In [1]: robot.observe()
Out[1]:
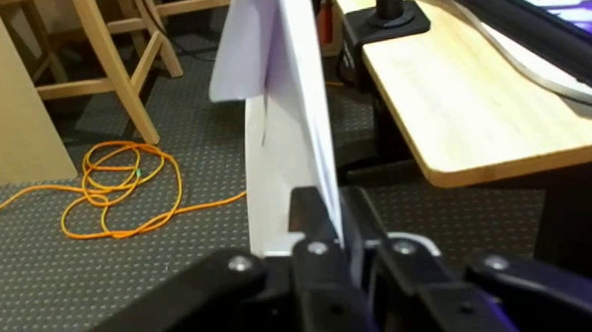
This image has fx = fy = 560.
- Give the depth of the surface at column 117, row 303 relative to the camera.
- about 4.2 ft
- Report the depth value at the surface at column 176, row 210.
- about 5.0 ft
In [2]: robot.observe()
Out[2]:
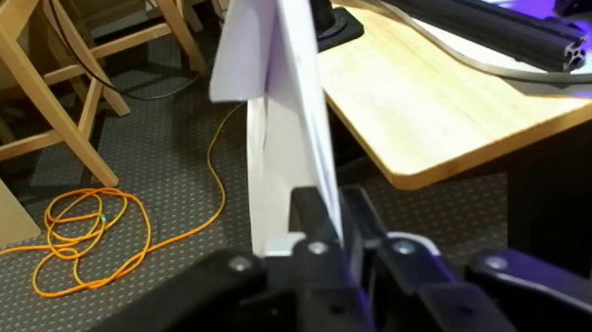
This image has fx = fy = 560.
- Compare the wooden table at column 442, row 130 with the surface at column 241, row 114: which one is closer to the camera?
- the wooden table at column 442, row 130
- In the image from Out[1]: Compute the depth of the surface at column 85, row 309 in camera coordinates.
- about 4.2 ft
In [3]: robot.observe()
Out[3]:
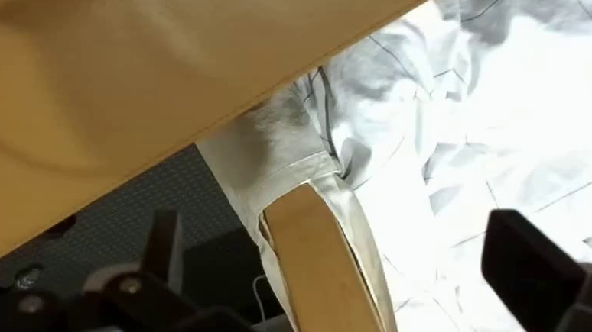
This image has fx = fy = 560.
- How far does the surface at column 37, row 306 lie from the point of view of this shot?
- about 0.3 ft
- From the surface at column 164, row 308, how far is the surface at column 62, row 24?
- about 0.5 ft
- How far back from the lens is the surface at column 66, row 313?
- about 0.4 ft
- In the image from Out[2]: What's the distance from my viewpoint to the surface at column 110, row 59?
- about 7.8 ft
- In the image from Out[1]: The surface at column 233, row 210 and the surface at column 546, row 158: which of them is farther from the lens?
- the surface at column 233, row 210
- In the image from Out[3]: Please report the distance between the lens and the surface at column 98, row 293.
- about 0.4 ft
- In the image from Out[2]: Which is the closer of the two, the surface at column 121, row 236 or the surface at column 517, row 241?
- the surface at column 517, row 241
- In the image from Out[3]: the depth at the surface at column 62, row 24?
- about 0.7 ft
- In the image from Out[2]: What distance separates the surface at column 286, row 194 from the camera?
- about 0.7 ft
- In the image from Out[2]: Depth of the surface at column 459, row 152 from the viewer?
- about 1.5 ft
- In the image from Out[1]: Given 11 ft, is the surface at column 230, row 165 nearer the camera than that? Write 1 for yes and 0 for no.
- 1
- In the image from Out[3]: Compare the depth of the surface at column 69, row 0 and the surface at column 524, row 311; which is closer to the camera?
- the surface at column 524, row 311
